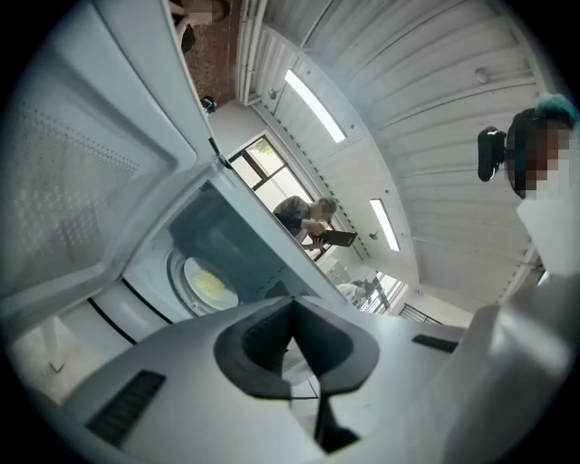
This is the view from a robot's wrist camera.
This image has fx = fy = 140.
How much more distant from the viewpoint is the surface at (294, 120) than the surface at (216, 155), in cm? Roughly is fine. Write numbers in words.
One hundred ninety-one centimetres
Compare the depth of the surface at (269, 159) and the surface at (375, 168). Which is farther?
The surface at (269, 159)
Depth reading at the surface at (420, 245), in cm? Roughly is fine. Write numbers in words.
One hundred seventy-eight centimetres
camera to the surface at (230, 142) distance pls
(Unit: cm) Roughly is fine. Write numbers in words.
Two hundred eighteen centimetres
Say the depth of the surface at (286, 111). (Unit: cm) Roughly is fine. Write numbers in words.
One hundred ninety-four centimetres
